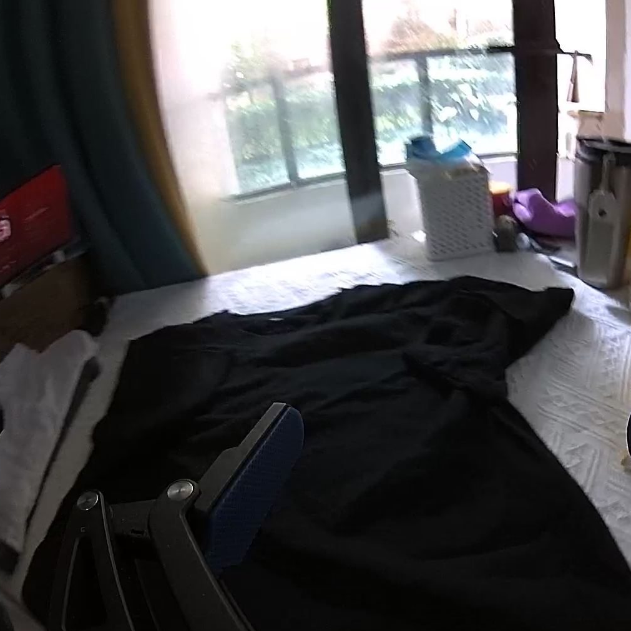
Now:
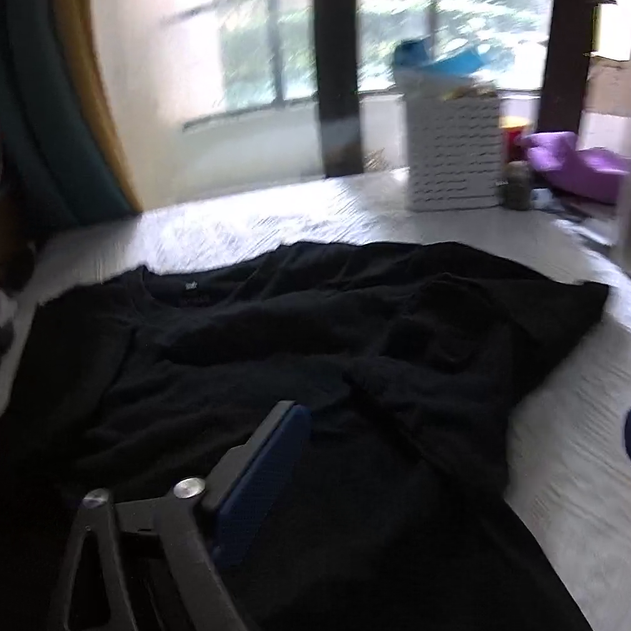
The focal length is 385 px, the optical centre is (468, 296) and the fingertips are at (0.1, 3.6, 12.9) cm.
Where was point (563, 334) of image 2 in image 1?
[538, 317]
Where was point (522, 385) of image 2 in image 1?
[514, 351]
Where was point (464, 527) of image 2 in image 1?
[484, 419]
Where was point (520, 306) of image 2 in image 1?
[508, 303]
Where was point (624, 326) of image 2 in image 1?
[585, 314]
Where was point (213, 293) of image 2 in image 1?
[294, 323]
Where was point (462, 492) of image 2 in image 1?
[480, 398]
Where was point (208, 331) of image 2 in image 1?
[300, 344]
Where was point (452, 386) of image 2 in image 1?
[471, 348]
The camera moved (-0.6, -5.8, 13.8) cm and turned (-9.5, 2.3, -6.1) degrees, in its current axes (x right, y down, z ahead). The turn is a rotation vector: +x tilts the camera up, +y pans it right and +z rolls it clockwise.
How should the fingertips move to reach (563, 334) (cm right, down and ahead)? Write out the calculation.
Match in image 1: (538, 317)
Lens distortion: small
Without the rotation = (538, 317) rotated by (9.5, -2.3, 6.1) degrees = (523, 260)
Parallax in y = 260 - 334 = -74 px
Pixels from centre = 260 - 296 = -36 px
Depth = (focal length * move down - pixels from centre * move ahead) / parallax = (385 * (-5.8) - (-36) * 13.8) / (-74) = (-2233 - (-496.8)) / (-74) = -1736.2 / (-74) = 23.5 cm
Right of the camera ~ 5.9 cm
Down from the camera ~ 2.4 cm
From the fingertips = (right, down, depth) - fingertips = (5.9, 2.4, 23.5) - (0.1, 3.6, 12.9) = (5.8, -1.2, 10.6) cm
Between the fingers? no
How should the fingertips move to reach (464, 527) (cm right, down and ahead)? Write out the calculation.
Match in image 1: (484, 419)
Lens distortion: too large to triangulate
Estimated depth ~ 15.1 cm
Right of the camera ~ -0.2 cm
Down from the camera ~ 10.4 cm
From the fingertips = (right, down, depth) - fingertips = (-0.2, 10.4, 15.1) - (0.1, 3.6, 12.9) = (-0.3, 6.8, 2.2) cm
Between the fingers? no
